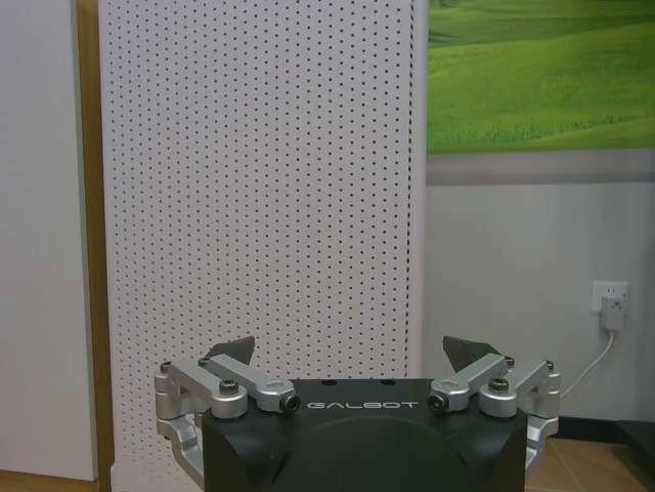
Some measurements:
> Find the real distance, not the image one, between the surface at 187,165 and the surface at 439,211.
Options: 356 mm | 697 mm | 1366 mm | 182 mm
697 mm
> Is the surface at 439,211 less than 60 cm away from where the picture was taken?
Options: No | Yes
No
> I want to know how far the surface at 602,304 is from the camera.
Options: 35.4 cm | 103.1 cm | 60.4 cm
103.1 cm
